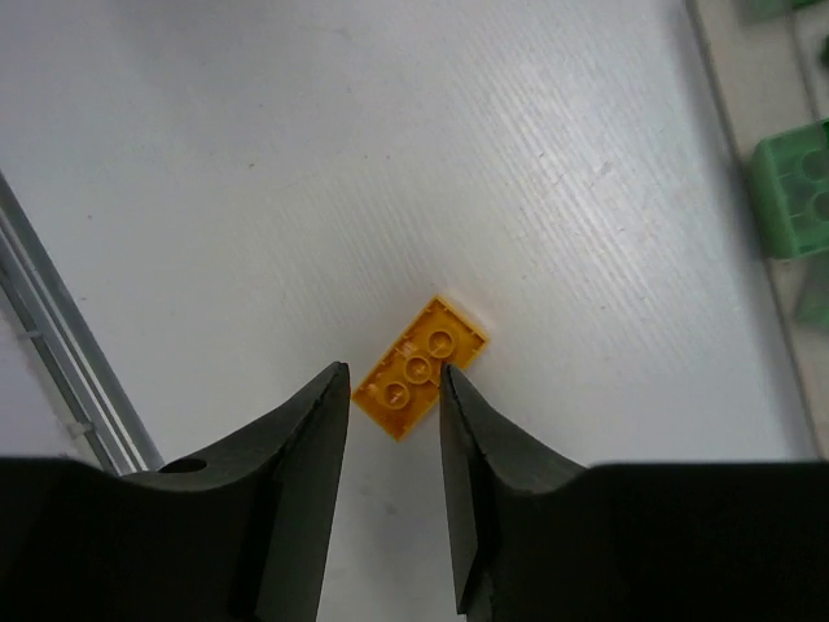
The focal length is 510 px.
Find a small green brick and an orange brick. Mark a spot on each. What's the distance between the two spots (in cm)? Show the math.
Small green brick: at (790, 162), depth ≈ 19.2 cm
Orange brick: at (398, 391), depth ≈ 23.4 cm
Gap in the image plane ≈ 17.8 cm
Depth gap = 23.4 - 19.2 = 4.2 cm
Total distance = √(gap in the image plane² + depth gap²) = √(17.8² + 4.2²) = 18.3 cm
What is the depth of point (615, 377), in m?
0.233
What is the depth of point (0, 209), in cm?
29.3
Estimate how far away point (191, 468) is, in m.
0.073
